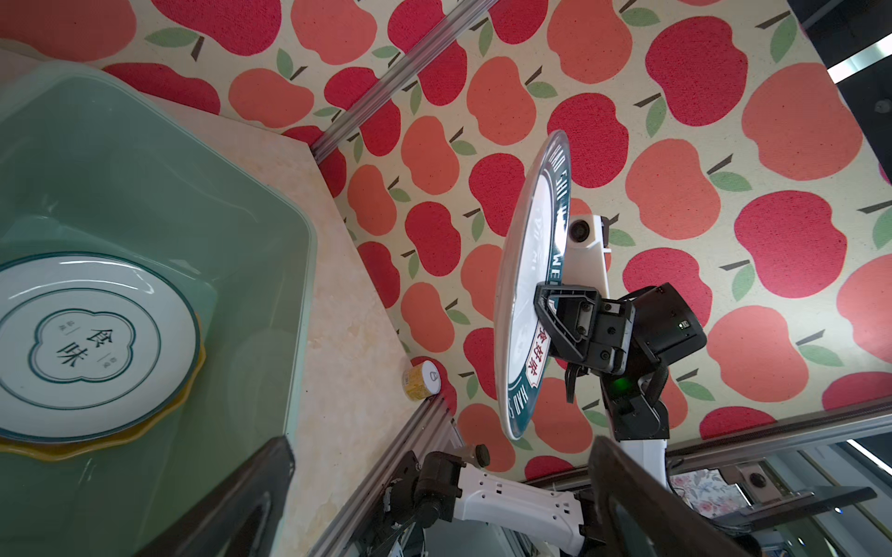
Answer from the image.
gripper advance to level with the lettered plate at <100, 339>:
203 millimetres
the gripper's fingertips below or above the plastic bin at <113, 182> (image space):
below
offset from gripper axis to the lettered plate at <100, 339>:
left: 349 millimetres, down: 116 millimetres
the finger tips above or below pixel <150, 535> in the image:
above
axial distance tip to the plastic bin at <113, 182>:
283 millimetres
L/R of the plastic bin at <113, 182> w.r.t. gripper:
left
